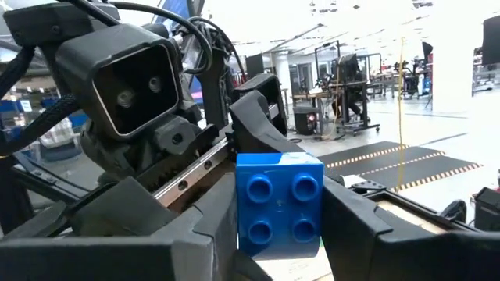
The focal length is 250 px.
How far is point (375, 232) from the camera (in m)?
0.062
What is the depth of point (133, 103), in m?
0.140
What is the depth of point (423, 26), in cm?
496.3
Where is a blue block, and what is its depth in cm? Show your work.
Pixel: (278, 176)
Edge pixels: (280, 153), (280, 258)
Size in pixels = 258 - 153 = 105 px
Actual size ≈ 4.1 cm
Distance = focal length × actual size / size in pixels = 250 × 4.1 / 105 = 9.8 cm
